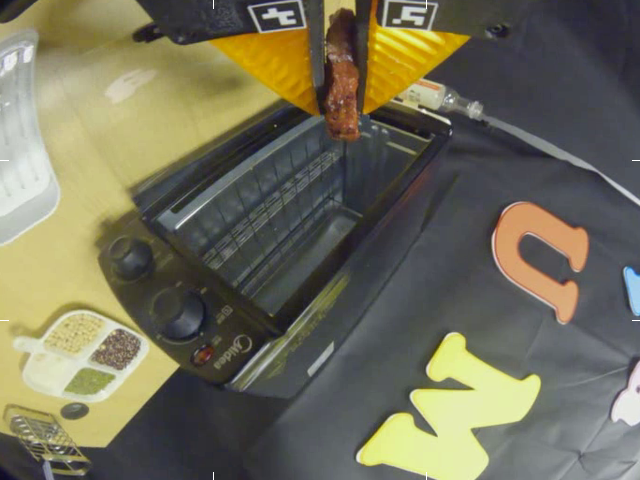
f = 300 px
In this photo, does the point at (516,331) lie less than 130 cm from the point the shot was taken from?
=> Yes.
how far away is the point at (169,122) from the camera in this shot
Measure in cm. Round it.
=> Around 23 cm.
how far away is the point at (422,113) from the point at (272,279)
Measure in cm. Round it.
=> Around 32 cm.
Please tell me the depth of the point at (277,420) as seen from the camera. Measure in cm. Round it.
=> Around 47 cm.
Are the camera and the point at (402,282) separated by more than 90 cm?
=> No.
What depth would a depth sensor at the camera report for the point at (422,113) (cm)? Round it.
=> Around 27 cm.
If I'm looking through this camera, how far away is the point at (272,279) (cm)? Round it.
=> Around 43 cm.
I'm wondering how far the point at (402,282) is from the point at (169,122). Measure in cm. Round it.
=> Around 53 cm.
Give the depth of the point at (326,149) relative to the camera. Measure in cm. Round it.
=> Around 37 cm.
